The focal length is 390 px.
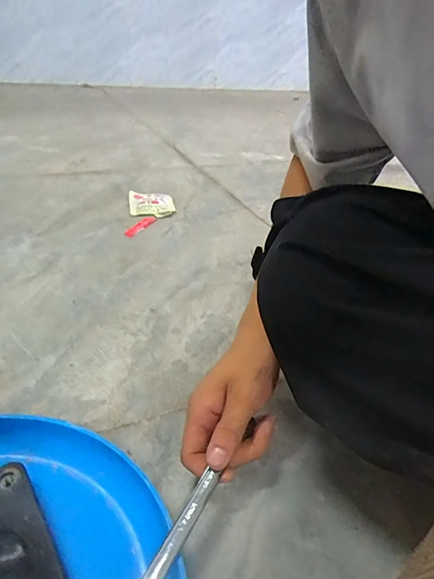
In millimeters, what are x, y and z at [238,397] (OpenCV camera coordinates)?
(16, 80, 283)

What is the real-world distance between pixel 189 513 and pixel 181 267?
39.3 cm

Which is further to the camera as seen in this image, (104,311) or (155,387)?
(104,311)

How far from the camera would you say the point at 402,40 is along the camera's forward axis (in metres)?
0.193

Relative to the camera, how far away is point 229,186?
948mm

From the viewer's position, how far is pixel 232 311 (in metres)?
0.499

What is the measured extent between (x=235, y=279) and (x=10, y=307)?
297mm

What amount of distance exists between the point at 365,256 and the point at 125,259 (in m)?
0.447

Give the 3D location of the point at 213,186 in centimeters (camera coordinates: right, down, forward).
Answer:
(-0.8, -24.6, 94.4)

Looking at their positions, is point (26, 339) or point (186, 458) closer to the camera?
point (186, 458)

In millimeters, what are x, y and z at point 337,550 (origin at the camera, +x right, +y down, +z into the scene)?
(85, 183, 262)

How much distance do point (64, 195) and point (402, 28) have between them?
2.501ft

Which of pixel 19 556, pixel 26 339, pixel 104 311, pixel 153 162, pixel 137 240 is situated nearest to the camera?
pixel 19 556

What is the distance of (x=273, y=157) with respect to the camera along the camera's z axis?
119.0cm

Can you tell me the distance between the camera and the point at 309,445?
33.1 centimetres

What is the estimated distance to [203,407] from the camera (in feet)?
0.931

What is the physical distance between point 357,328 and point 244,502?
6.38 inches

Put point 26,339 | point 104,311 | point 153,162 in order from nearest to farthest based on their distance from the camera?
point 26,339
point 104,311
point 153,162

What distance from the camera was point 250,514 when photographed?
0.921ft

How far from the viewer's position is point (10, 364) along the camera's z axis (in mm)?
403

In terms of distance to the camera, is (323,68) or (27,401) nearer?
(323,68)

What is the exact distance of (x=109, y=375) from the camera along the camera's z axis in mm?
396

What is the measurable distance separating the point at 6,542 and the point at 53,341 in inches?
8.99
